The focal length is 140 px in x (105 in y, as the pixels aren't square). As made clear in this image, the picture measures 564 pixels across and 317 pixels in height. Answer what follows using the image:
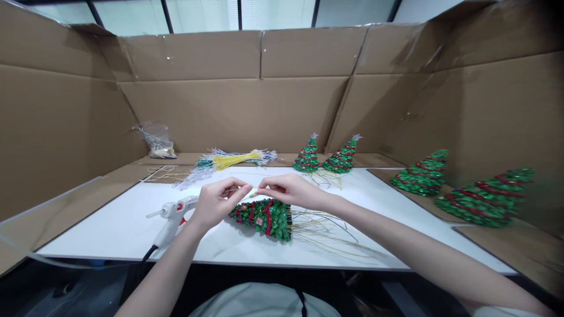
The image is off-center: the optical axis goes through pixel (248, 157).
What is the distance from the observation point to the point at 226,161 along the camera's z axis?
23.12 inches

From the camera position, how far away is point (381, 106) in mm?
580

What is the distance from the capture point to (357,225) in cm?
20.0

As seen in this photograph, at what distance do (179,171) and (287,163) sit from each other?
460mm

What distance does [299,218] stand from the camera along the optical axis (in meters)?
0.322

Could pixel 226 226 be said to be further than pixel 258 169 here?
No

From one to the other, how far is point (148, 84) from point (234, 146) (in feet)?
1.675

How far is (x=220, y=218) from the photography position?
0.212 meters

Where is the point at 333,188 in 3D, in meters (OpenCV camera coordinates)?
(0.276, 0.132, 0.446)

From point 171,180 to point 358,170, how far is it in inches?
28.35

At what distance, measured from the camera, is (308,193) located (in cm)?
21.5

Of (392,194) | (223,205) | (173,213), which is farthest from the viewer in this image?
(392,194)

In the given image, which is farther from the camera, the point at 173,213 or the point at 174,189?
the point at 174,189

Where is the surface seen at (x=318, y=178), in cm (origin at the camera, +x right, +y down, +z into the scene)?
(25.3, 10.3, 50.0)

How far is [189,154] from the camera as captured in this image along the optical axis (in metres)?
0.750

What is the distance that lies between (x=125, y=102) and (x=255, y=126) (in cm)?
58.9

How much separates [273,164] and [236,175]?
174 mm

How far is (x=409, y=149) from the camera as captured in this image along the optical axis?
0.598 metres

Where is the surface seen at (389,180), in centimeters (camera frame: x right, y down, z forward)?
(48.7, 10.6, 47.5)

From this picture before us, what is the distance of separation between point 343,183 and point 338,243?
26.9 cm

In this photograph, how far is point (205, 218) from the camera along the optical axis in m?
0.207

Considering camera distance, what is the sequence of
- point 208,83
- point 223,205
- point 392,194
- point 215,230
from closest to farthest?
point 223,205 < point 215,230 < point 392,194 < point 208,83
